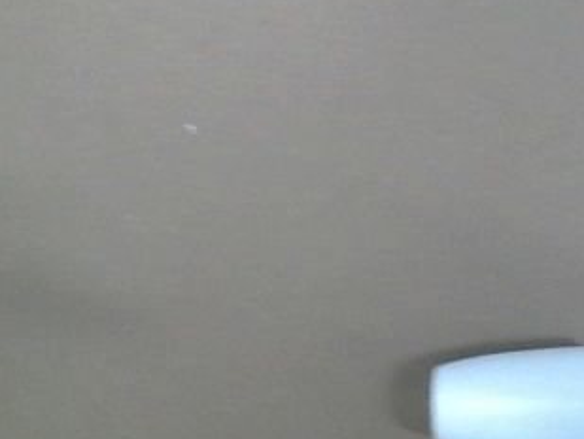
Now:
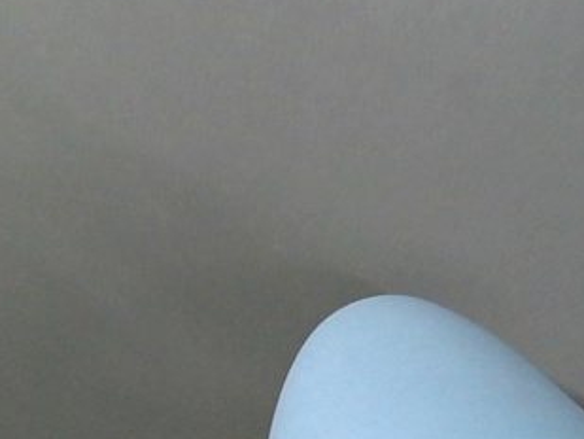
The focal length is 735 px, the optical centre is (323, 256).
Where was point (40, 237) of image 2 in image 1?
[161, 348]
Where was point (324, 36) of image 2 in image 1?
[369, 207]
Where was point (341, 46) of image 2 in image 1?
[381, 213]
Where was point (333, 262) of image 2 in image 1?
[396, 333]
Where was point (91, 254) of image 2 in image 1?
[211, 353]
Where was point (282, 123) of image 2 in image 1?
[348, 259]
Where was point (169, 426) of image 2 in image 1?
out of view
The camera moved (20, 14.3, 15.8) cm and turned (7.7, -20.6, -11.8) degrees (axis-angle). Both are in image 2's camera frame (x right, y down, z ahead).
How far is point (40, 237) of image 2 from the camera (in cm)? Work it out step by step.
In image 1: (161, 348)
Lens distortion: small
Corrected for the turn = (161, 348) rotated by (-7.7, 20.6, 11.8) degrees = (400, 440)
Shift in x = 400 - 40 = 360 px
Pixels from centre = 400 - 323 = 77 px
Depth = (focal length · move right - pixels from centre · move ahead) / shift = (735 · 20 - 77 · 15.8) / 360 = (14700 - 1216.6) / 360 = 13483.4 / 360 = 37.5 cm
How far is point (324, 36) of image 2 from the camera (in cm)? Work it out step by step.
In image 1: (369, 207)
Lens distortion: small
Corrected for the turn = (369, 207) rotated by (-7.7, 20.6, 11.8) degrees = (651, 347)
Shift in x = 651 - 324 = 327 px
Pixels from centre = 651 - 323 = 328 px
Depth = (focal length · move right - pixels from centre · move ahead) / shift = (735 · 20 - 328 · 15.8) / 327 = (14700 - 5182.4) / 327 = 9517.6 / 327 = 29.1 cm
